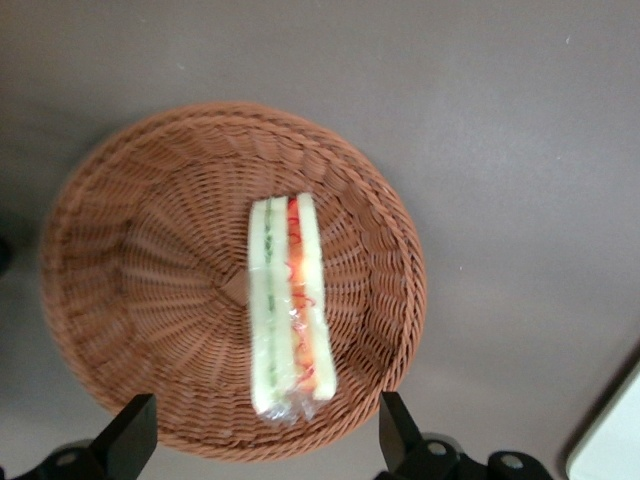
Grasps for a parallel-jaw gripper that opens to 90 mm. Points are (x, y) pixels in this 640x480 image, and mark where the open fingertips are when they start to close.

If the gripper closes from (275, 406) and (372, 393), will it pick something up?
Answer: No

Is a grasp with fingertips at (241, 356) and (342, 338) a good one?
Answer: Yes

